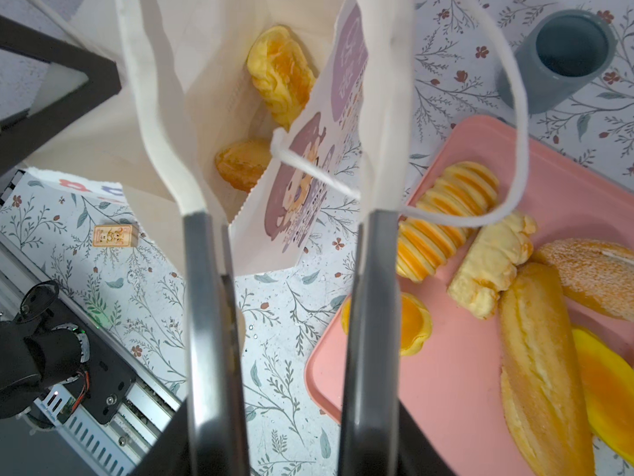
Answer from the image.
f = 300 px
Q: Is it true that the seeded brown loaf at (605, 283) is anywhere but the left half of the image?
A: yes
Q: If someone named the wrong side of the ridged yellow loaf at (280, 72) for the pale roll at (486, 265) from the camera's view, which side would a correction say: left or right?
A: right
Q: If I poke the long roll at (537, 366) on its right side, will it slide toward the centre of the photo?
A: yes
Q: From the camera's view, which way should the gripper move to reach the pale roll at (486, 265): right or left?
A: right
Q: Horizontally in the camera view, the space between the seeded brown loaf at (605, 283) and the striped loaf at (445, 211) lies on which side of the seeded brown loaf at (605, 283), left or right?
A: left
